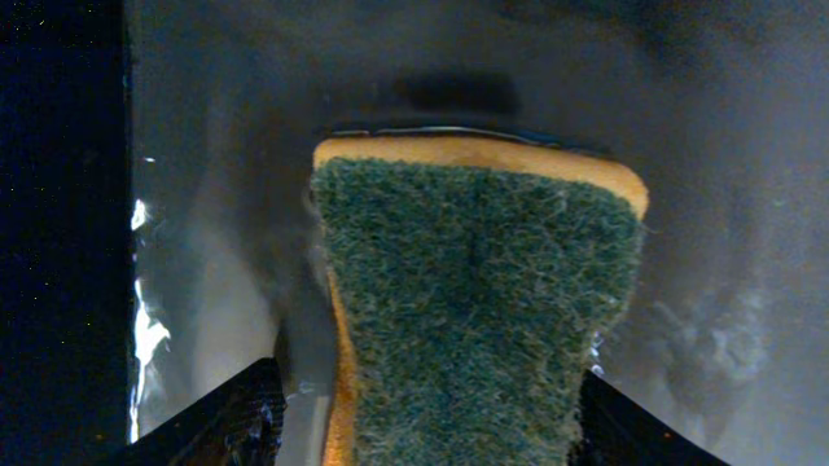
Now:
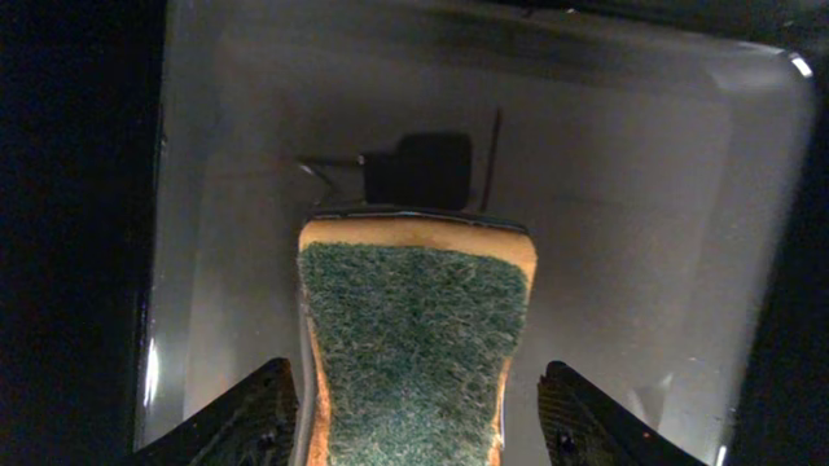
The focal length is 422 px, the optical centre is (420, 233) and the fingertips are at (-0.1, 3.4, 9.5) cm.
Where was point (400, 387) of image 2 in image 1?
[448, 360]
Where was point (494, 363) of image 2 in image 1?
[584, 335]
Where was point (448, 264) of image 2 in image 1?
[525, 193]
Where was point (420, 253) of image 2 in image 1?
[484, 176]
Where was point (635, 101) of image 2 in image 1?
out of view
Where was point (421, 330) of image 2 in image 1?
[480, 286]
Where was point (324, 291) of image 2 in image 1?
[350, 229]
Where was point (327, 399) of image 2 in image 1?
[353, 374]
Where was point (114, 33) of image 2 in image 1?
out of view
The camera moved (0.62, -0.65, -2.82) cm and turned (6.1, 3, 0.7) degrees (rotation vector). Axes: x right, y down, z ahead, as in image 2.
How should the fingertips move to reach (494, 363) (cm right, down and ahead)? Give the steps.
Match in image 1: (584, 335)
Lens distortion: small
Corrected for the turn = (584, 335) rotated by (-6.1, -3, -0.7) degrees = (565, 380)
Shift in x = 565 - 494 = 71 px
Pixels from centre = 565 - 420 = 145 px
Depth = (focal length · move right - pixels from centre · move ahead) / shift = (422 · 0.62 - 145 · (-2.82)) / 71 = (261.64 - (-408.9)) / 71 = 670.54 / 71 = 9.4 cm
Right of the camera = (x - centre x) · depth / focal length = (494 - 420) · 9.4 / 422 = 1.6 cm
Down from the camera = (y - centre y) · depth / focal length = (363 - 233) · 9.4 / 422 = 2.9 cm
Offset = (right, down, depth) - fingertips = (1.6, 2.9, 9.4) - (-0.1, 3.4, 9.5) = (1.7, -0.5, -0.1) cm
Between the fingers? yes
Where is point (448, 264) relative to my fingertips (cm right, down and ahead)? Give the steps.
Match in image 1: (525, 193)
Lens distortion: small
Corrected for the turn = (525, 193) rotated by (-6.1, -3, -0.7) degrees = (501, 237)
Shift in x = 501 - 448 = 53 px
Pixels from centre = 501 - 420 = 81 px
Depth = (focal length · move right - pixels from centre · move ahead) / shift = (422 · 0.62 - 81 · (-2.82)) / 53 = (261.64 - (-228.42)) / 53 = 490.06 / 53 = 9.2 cm
Right of the camera = (x - centre x) · depth / focal length = (448 - 420) · 9.2 / 422 = 0.6 cm
Down from the camera = (y - centre y) · depth / focal length = (264 - 233) · 9.2 / 422 = 0.7 cm
Offset = (right, down, depth) - fingertips = (0.6, 0.7, 9.2) - (-0.1, 3.4, 9.5) = (0.7, -2.7, -0.3) cm
Between the fingers? no
